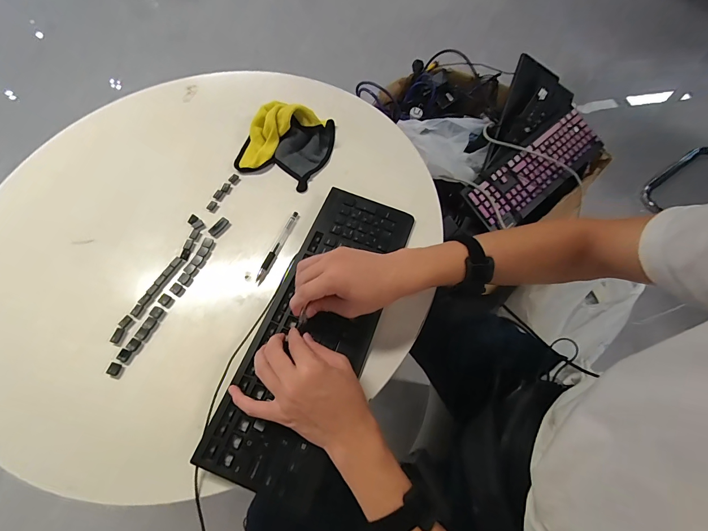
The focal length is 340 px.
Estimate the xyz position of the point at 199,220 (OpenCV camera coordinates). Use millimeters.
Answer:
(-252, -75, 555)

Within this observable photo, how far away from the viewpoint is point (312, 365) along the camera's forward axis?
0.362 metres

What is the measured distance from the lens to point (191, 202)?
1.868ft

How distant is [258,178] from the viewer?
597 mm

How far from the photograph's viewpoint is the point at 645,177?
1631 mm

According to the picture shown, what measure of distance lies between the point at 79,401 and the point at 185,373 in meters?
0.135

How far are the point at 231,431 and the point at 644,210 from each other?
74.43 inches

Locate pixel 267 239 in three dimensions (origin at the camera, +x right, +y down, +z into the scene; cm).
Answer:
(-13.7, -4.1, 53.9)

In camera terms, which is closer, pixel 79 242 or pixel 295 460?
pixel 295 460

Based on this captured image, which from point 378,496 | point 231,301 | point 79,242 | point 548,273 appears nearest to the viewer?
point 378,496

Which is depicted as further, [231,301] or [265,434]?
[231,301]

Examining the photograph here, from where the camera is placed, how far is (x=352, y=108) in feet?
2.121

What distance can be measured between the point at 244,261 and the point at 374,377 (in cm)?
25.9

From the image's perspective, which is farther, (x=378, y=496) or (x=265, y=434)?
(x=265, y=434)

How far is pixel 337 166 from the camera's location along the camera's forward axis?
0.605 meters

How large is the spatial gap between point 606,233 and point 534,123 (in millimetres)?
645

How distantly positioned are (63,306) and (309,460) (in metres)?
0.428

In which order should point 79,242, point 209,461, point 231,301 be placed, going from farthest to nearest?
point 79,242 → point 231,301 → point 209,461

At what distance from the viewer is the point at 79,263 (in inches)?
21.01

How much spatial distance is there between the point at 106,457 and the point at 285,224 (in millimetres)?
378

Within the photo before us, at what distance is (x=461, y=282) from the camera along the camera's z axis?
1.431 ft

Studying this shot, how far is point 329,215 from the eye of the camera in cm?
53.0

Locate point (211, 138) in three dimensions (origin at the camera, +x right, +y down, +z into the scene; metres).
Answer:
(-0.292, -0.259, 0.693)
